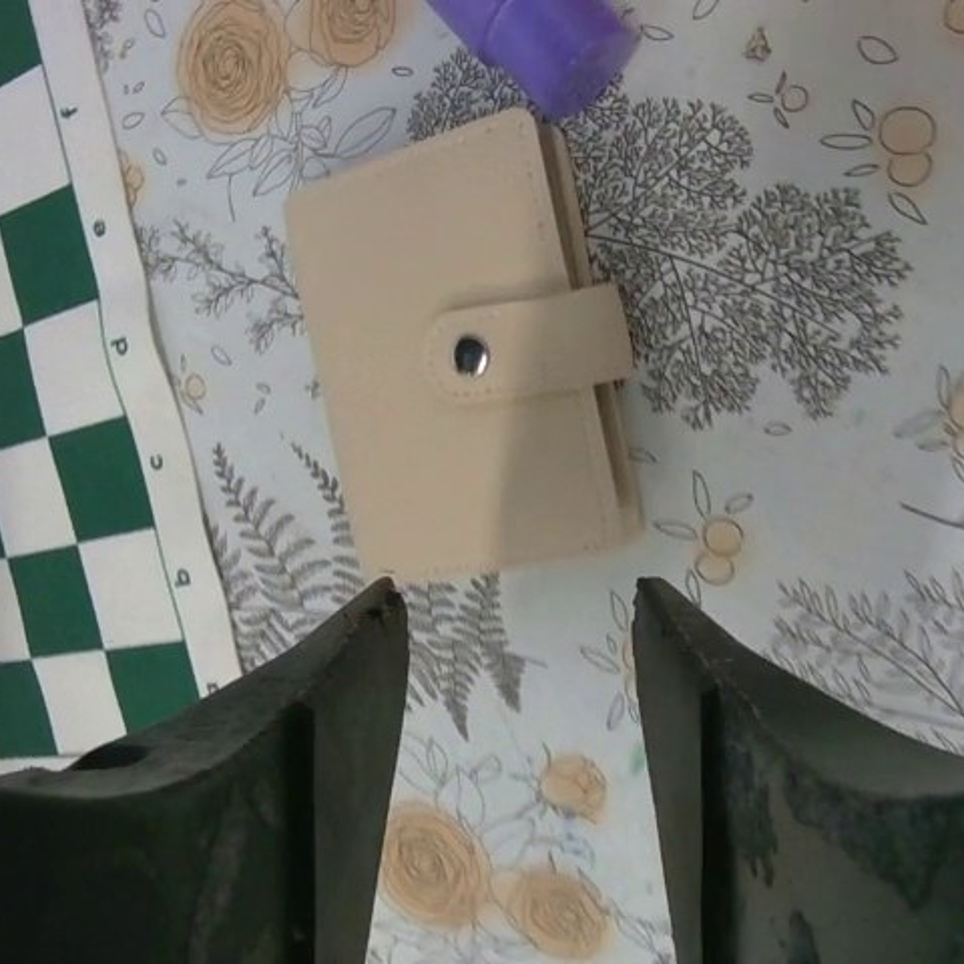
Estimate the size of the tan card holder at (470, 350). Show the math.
True span ~ 10.2 cm
Edges: (425, 144), (520, 565)
Span in the image = sqrt((520 - 425)**2 + (565 - 144)**2) = 432 px
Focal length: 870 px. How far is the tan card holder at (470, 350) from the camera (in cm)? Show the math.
Depth = focal length * true span / span in the image = 870 * 10.2 / 432 = 20.5 cm
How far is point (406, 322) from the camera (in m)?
0.21
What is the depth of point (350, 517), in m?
0.23
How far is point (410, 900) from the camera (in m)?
0.26
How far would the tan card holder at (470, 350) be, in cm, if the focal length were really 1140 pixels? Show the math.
Depth = focal length * true span / span in the image = 1140 * 10.2 / 432 = 26.9 cm
